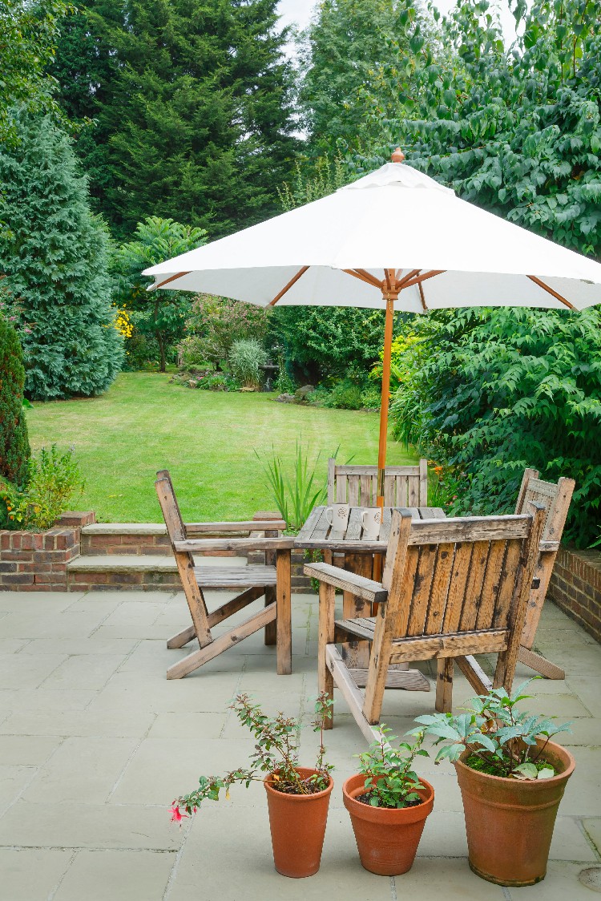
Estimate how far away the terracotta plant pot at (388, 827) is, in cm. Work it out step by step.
Edge pixels: (364, 775), (364, 869)
True size ~ 26.6 cm
Apparent size = 869 - 775 = 94 px
Focal length ~ 830 px
Depth = focal length * true size / apparent size = 830 * 26.6 / 94 = 234.9 cm
